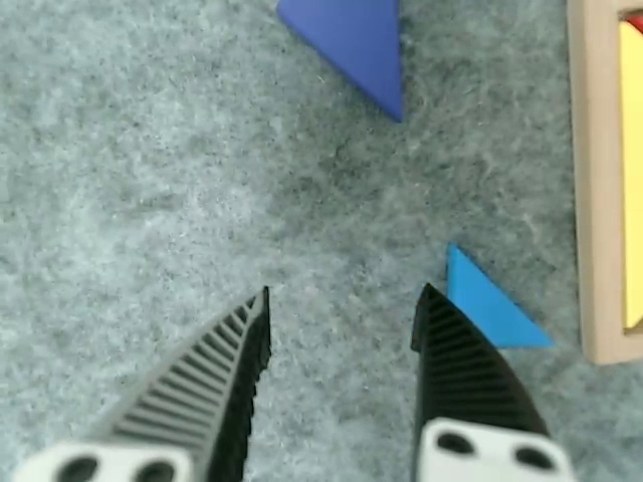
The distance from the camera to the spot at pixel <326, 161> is 14.5 centimeters.
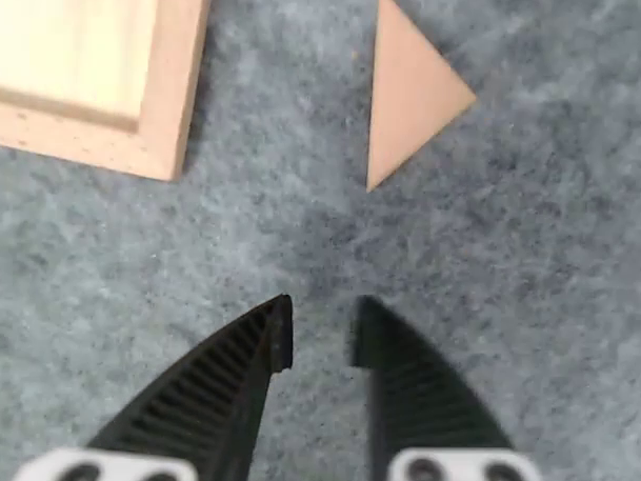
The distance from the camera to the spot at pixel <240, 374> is 10.0 centimeters.
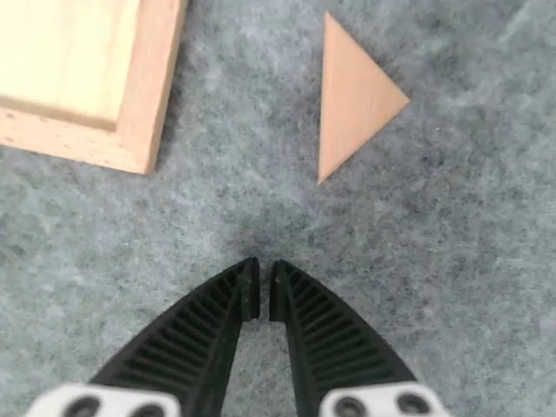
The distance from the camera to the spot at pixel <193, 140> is 11.8 centimeters.
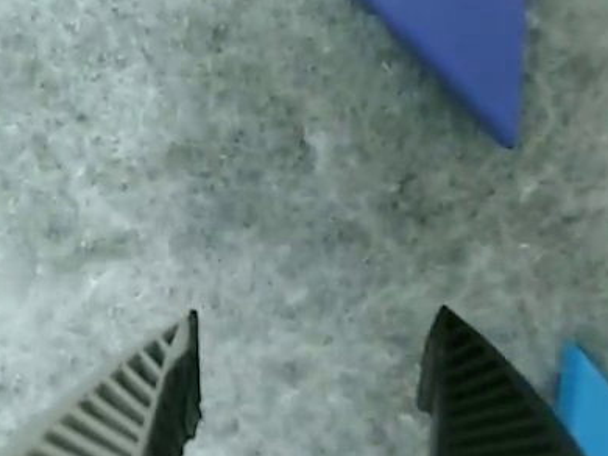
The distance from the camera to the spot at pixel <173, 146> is 13.7 centimeters.
